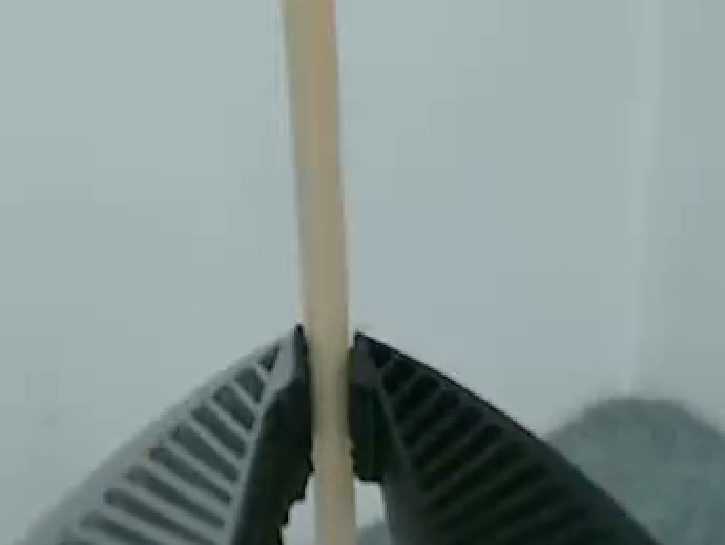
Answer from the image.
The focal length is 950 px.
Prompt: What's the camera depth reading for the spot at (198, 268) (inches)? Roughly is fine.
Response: 17 inches.

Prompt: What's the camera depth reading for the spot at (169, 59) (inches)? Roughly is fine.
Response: 15 inches.

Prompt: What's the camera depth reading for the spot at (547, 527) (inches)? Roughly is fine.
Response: 4 inches.

